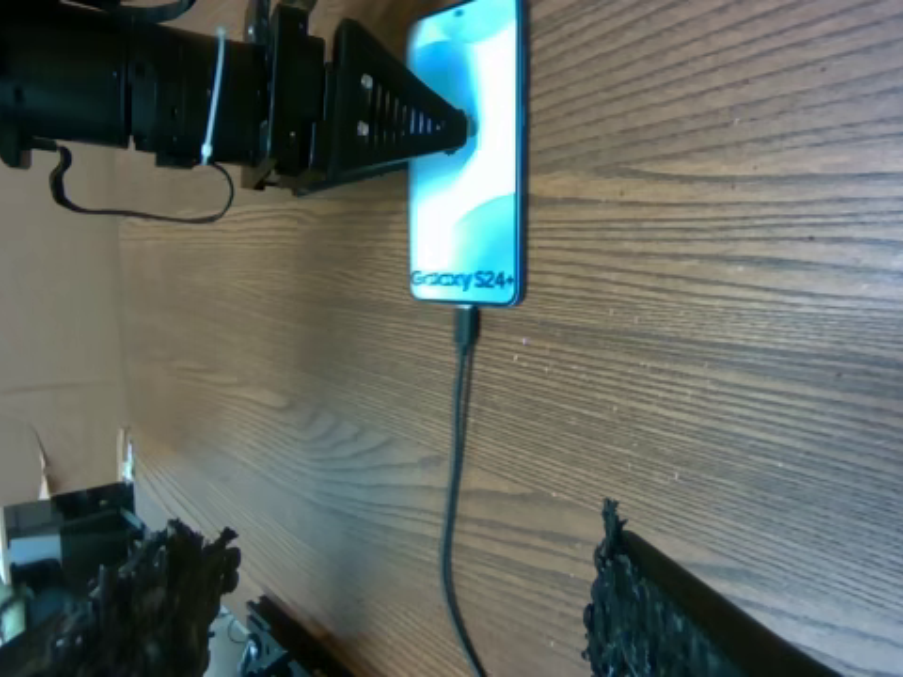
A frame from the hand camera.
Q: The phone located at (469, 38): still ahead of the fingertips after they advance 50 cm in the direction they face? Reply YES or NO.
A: NO.
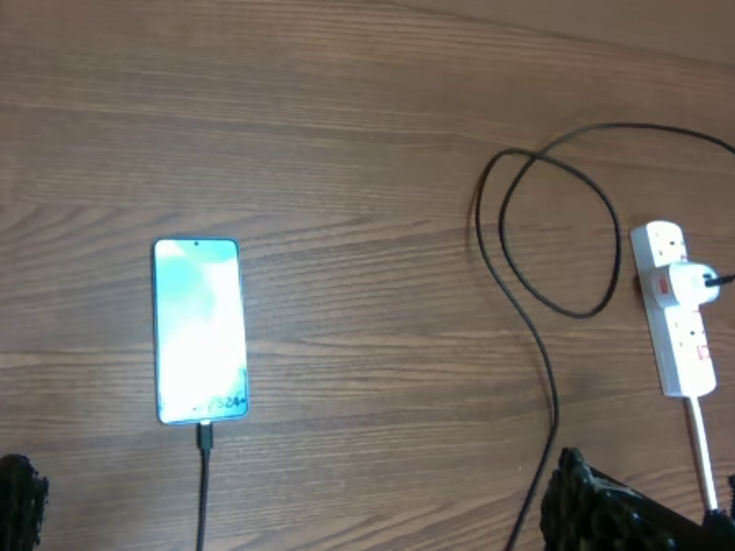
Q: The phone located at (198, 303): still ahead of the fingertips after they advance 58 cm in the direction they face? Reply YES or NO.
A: NO.
